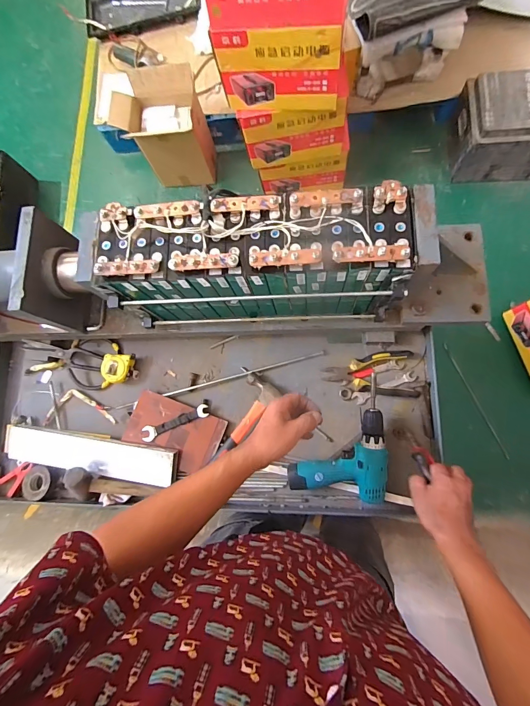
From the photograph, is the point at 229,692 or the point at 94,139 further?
the point at 94,139

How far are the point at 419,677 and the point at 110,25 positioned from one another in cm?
249.2

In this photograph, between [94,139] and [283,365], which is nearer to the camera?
[283,365]

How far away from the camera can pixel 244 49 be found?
0.951 meters

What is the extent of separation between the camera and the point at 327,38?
883 mm

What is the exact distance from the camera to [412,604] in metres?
1.097

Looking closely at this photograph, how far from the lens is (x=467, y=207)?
145.3 cm

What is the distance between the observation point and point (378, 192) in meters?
0.502

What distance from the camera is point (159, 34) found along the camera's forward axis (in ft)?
5.370

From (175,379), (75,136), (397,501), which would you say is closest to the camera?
(397,501)

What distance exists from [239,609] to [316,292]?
1.502ft

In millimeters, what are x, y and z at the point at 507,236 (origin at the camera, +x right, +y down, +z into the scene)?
(999, -480, 1410)

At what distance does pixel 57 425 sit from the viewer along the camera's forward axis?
821 millimetres

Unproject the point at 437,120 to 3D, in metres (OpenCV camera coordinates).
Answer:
(0.781, -1.051, 1.547)

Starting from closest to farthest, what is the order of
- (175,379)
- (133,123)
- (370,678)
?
(370,678) → (175,379) → (133,123)

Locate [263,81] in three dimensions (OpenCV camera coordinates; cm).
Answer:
(-0.5, -82.4, 103.6)

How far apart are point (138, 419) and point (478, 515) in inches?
51.15

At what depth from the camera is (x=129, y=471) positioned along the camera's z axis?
762 millimetres

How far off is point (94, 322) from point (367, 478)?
0.675 m

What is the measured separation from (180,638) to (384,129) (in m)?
1.902

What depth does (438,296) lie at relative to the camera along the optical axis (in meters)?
0.665

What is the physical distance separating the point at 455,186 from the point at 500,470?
120.8 centimetres

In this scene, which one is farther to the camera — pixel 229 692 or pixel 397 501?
pixel 397 501
